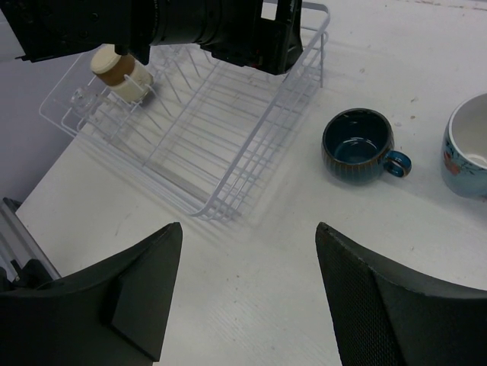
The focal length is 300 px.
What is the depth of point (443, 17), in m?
0.42
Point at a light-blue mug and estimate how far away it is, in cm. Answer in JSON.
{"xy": [459, 162], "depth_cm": 26.7}
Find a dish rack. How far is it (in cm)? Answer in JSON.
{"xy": [203, 139], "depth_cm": 49.6}
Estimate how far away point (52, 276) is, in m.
0.49
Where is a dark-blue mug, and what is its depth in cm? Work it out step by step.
Location: (358, 145)
Edges: (358, 108), (370, 182)
Span in the image = √((370 − 358)² + (182 − 108)²) = 75 px
True span ≈ 8.9 cm
Depth = focal length × true span ÷ span in the image = 300 × 8.9 ÷ 75 = 35.6 cm
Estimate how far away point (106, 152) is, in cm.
56.9
